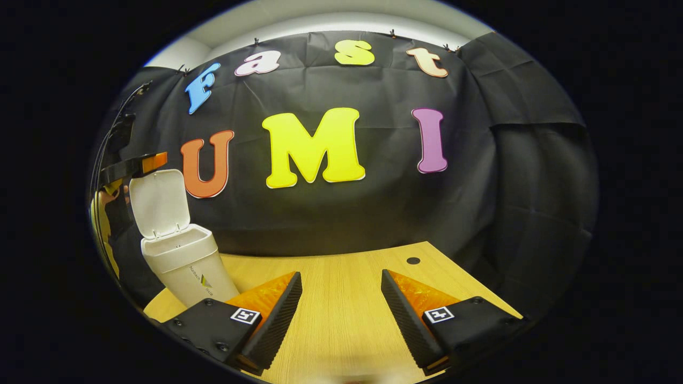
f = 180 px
The picture puts point x=279, y=83 at a depth of 58.0 centimeters.
Of point x=298, y=170 and the wooden table seen at x=347, y=300, the camera is farther from point x=298, y=170.
The distance from the camera to point x=478, y=135 is 64.7 centimeters.
The wooden table seen at x=347, y=300 and point x=244, y=179 are 60.0 centimeters apart.
Relative to the camera, point x=244, y=179 sits at a depth of 59.7 centimeters.
The segment joining point x=358, y=315 and point x=401, y=91 has a length of 94.6 centimeters.
Point x=279, y=83 and point x=478, y=135 sit about 100.9 centimeters from each other.
In camera coordinates, point x=406, y=208 has a depth of 67.4 centimeters.
